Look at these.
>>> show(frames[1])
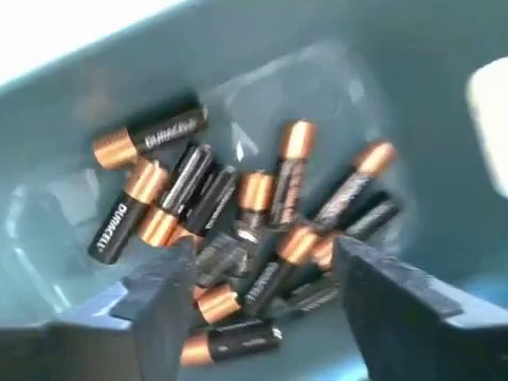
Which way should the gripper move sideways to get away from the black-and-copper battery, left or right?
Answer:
right
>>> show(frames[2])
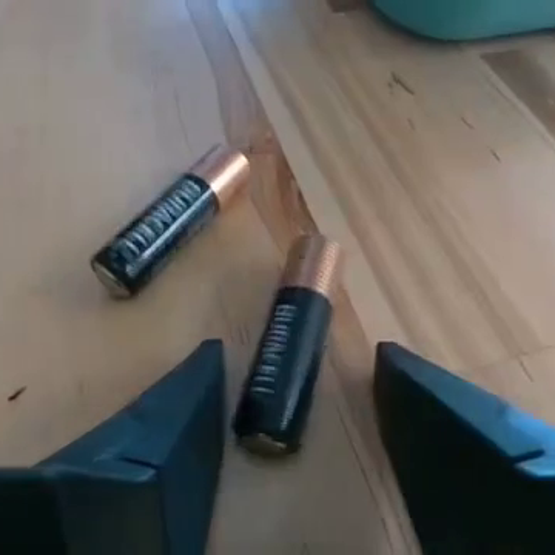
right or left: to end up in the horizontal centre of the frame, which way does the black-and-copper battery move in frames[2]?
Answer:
right
